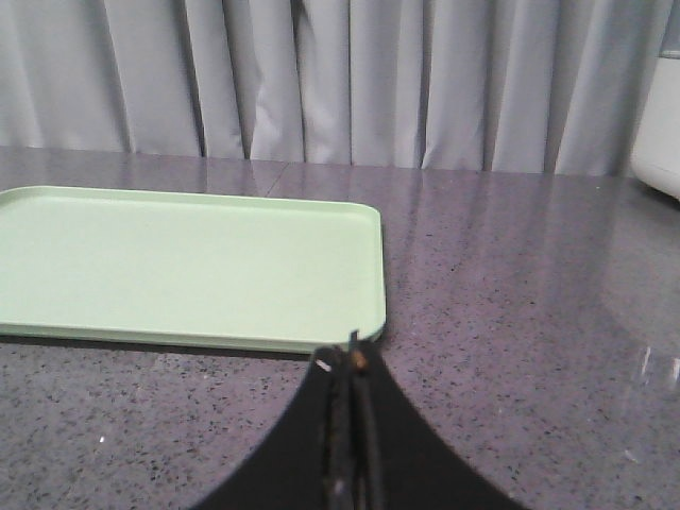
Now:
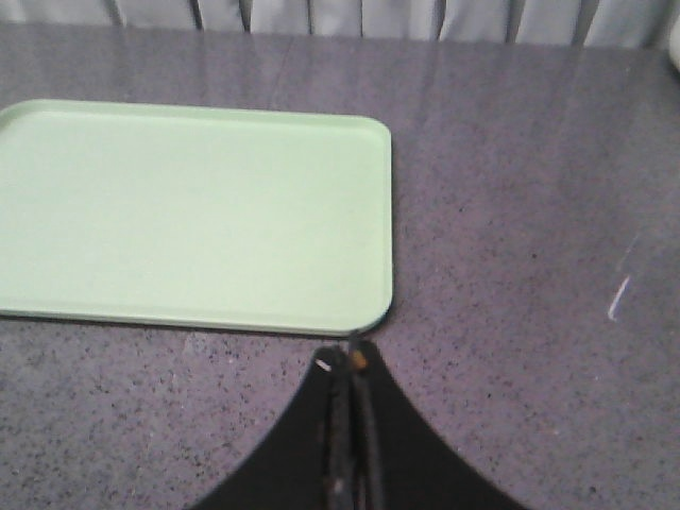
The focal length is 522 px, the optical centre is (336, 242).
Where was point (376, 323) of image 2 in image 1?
[371, 339]
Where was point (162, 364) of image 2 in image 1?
[125, 379]
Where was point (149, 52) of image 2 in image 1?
[154, 168]
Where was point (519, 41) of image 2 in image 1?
[494, 170]
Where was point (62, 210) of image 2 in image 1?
[44, 260]
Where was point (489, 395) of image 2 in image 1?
[500, 411]
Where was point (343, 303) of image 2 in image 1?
[333, 331]
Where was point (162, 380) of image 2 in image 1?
[123, 392]
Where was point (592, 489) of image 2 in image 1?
[636, 498]
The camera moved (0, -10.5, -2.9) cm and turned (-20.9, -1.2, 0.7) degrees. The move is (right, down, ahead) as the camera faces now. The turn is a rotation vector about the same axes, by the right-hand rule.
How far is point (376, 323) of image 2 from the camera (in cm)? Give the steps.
In image 1: (371, 339)
Lens distortion: small
Corrected for the turn = (371, 339) rotated by (20.9, 1.2, -0.7) degrees = (382, 146)
Disparity in y = 146 − 323 = -177 px
Pixels from centre = 146 − 242 = -96 px
Depth = (focal length × move down − pixels from centre × move ahead) / disparity = (522 × (-10.5) − (-96) × (-2.9)) / (-177) = (-5481 − 278.4) / (-177) = -5759.4 / (-177) = 32.5 cm
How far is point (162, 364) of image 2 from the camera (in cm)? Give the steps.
In image 1: (125, 379)
Lens distortion: small
Corrected for the turn = (125, 379) rotated by (20.9, 1.2, -0.7) degrees = (144, 187)
Disparity in y = 187 − 364 = -177 px
Pixels from centre = 187 − 242 = -55 px
Depth = (focal length × move down − pixels from centre × move ahead) / disparity = (522 × (-10.5) − (-55) × (-2.9)) / (-177) = (-5481 − 159.5) / (-177) = -5640.5 / (-177) = 31.9 cm
